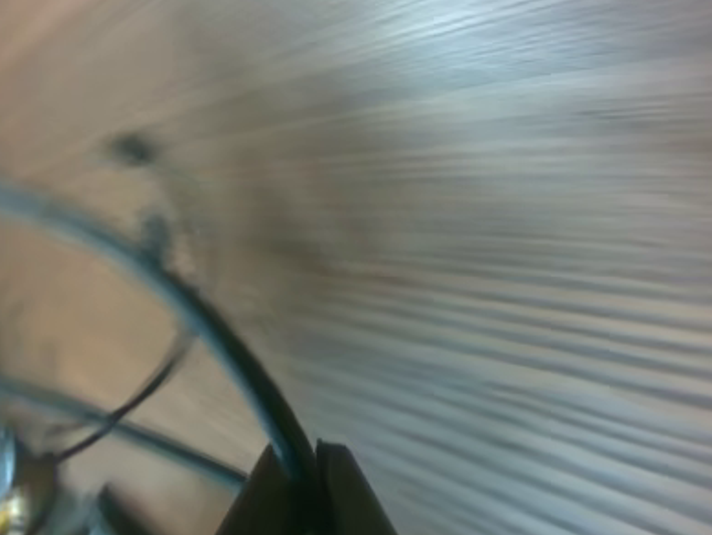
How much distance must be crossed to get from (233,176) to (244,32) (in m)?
0.056

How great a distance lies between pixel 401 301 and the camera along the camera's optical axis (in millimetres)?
182

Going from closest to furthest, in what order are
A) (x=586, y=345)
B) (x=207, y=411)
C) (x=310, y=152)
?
(x=586, y=345) → (x=310, y=152) → (x=207, y=411)

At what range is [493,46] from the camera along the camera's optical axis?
139 mm

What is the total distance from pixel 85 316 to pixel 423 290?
340 mm

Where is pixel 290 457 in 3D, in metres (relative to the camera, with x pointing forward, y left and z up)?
(0.084, 0.010, -0.027)

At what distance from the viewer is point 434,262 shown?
16.8 centimetres

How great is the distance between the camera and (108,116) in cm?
31.1

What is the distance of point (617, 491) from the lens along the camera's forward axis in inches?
5.71

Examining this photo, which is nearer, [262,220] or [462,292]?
[462,292]

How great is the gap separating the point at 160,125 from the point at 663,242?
0.719ft

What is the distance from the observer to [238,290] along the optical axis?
251 mm

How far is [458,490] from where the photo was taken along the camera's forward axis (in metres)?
0.184

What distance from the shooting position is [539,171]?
13.9 centimetres

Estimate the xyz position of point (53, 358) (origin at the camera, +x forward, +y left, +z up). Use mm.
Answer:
(535, 283, -85)

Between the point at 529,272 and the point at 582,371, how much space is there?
0.085ft

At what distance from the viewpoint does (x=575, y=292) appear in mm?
140

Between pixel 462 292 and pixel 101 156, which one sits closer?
pixel 462 292

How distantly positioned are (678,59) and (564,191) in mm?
34

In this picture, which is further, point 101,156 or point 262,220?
point 101,156

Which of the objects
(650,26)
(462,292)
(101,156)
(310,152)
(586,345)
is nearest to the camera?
(650,26)

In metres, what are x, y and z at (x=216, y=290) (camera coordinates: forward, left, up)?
(0.267, 0.064, -0.010)

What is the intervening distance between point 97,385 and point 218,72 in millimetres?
315
